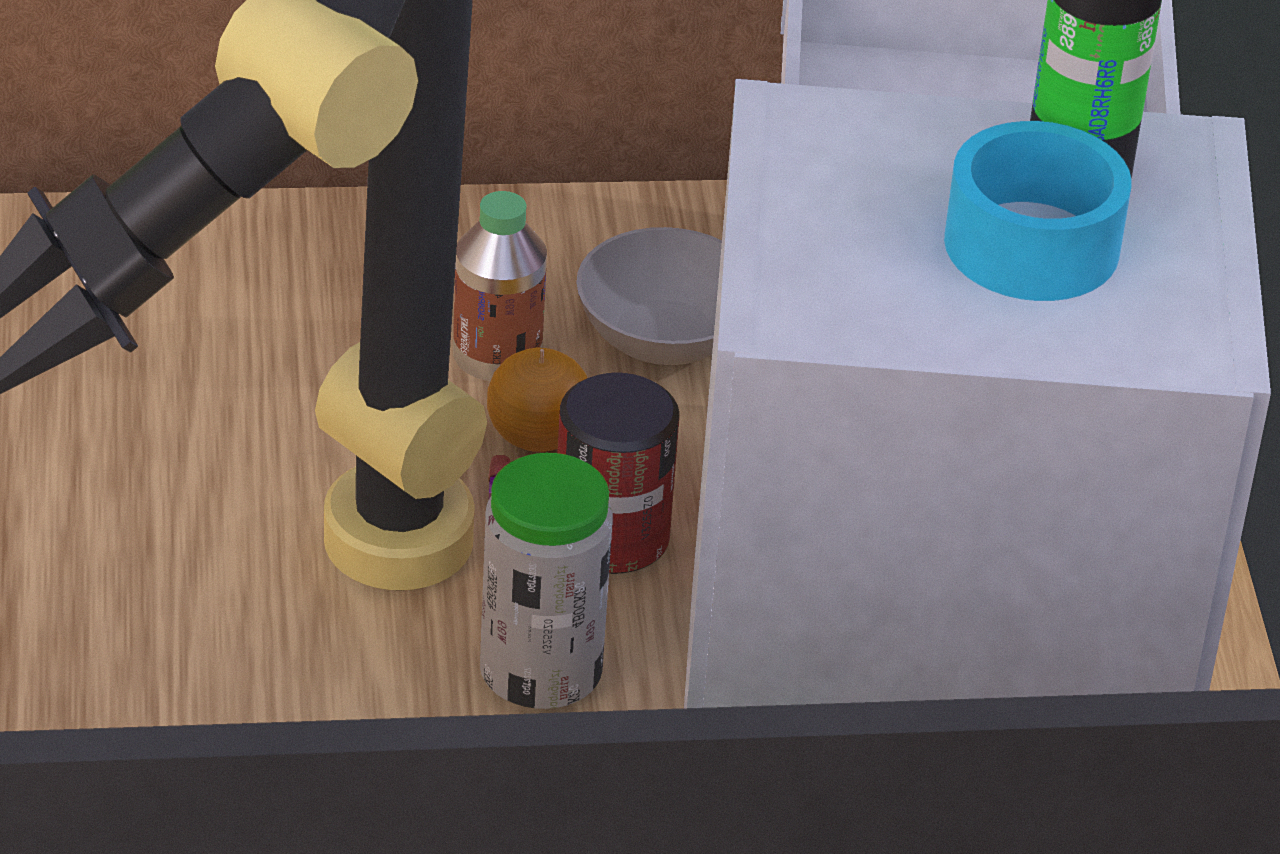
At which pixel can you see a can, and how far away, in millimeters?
[627,458], 2432 millimeters

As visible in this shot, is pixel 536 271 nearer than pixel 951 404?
No

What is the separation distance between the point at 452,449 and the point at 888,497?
0.40 metres

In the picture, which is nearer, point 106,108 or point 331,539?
point 331,539

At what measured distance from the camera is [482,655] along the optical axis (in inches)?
94.75

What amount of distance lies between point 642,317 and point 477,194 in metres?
0.18

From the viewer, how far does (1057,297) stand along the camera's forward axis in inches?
82.68

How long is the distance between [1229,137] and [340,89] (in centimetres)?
51.7

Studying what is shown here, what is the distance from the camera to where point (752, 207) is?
7.044 feet

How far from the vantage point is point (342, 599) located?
2470 millimetres

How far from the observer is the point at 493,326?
8.543ft

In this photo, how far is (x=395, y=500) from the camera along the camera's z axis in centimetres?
245.1

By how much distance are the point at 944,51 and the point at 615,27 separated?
0.42 meters

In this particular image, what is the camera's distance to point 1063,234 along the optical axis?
6.797 ft

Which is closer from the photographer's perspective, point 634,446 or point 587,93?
point 634,446

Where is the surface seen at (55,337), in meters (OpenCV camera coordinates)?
(-0.305, -0.047, 2.078)

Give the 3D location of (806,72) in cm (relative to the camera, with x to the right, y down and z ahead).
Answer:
(10.0, -21.4, 240.0)

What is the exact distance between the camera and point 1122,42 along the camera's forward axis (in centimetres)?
210.2
